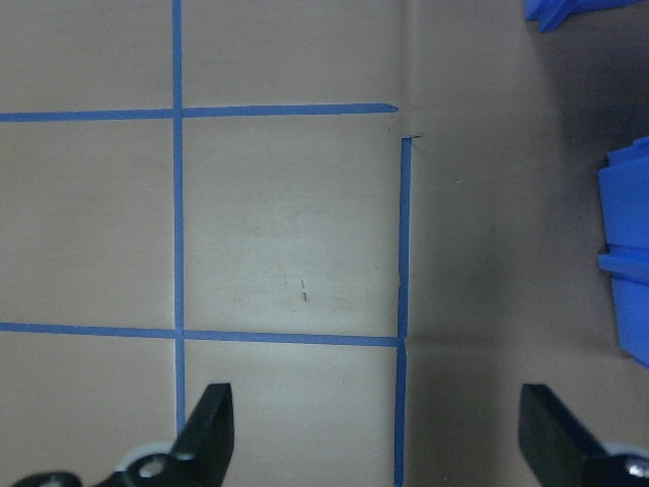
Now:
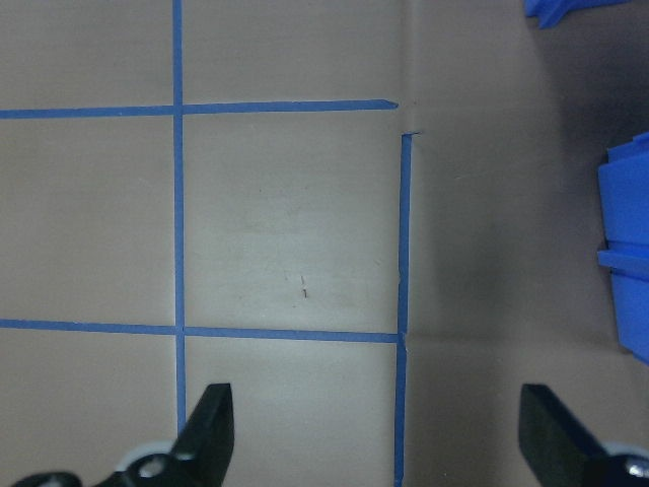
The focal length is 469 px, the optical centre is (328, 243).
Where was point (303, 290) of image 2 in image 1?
[303, 294]
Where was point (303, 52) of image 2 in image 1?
[303, 55]
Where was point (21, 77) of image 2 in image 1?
[21, 80]
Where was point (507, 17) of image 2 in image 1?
[507, 21]
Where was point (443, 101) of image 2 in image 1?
[443, 105]
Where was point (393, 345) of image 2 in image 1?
[393, 349]
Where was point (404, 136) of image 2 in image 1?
[404, 139]
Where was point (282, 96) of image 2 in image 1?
[282, 100]
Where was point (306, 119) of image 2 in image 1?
[306, 122]
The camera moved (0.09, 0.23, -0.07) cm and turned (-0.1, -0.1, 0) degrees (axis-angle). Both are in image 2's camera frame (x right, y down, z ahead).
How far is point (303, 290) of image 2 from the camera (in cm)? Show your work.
Match in image 1: (303, 294)
Lens distortion: small
With the camera's turn undone = (303, 294) rotated by (0.1, 0.1, 0) degrees = (304, 293)
Disparity in y = 293 - 290 = 3 px, too small to triangulate
Estimated depth: about 49.0 cm
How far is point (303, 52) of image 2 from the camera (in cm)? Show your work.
Match in image 1: (303, 55)
Lens distortion: small
With the camera's turn undone = (303, 55) rotated by (0.1, 0.1, 0) degrees = (304, 54)
Disparity in y = 54 - 52 = 2 px, too small to triangulate
Estimated depth: about 47.4 cm
